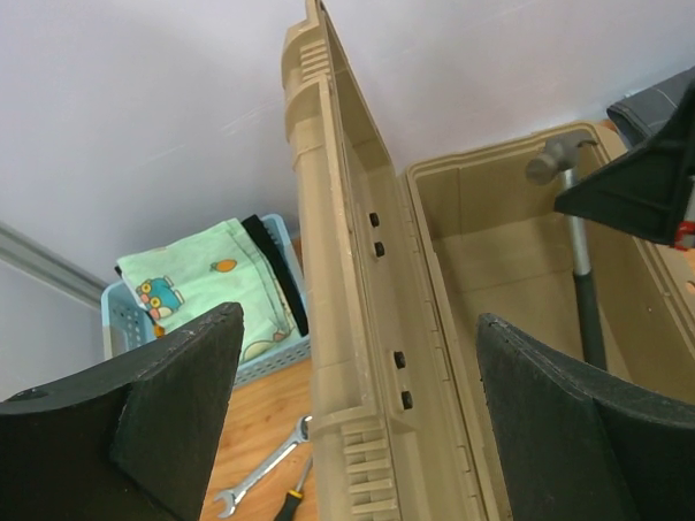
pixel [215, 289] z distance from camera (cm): 68.3
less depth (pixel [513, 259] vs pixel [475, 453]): pixel [475, 453]
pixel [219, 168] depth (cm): 60.8
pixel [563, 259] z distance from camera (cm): 61.3
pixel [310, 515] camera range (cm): 54.9
